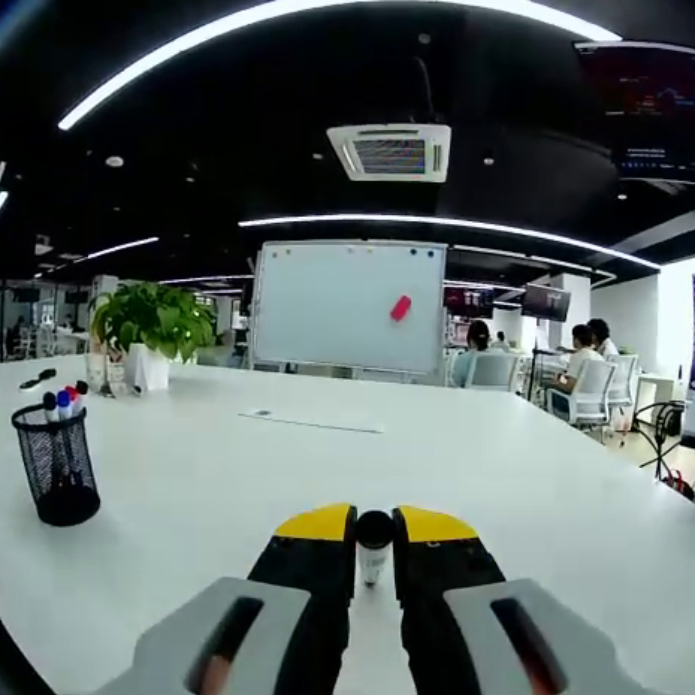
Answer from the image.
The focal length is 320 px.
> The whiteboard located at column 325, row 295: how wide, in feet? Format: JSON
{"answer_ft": 1.9}
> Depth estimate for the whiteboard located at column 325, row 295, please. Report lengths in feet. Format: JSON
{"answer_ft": 4.7}
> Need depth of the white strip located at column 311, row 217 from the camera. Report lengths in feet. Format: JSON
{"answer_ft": 13.2}
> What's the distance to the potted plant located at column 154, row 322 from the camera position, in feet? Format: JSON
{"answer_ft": 2.1}
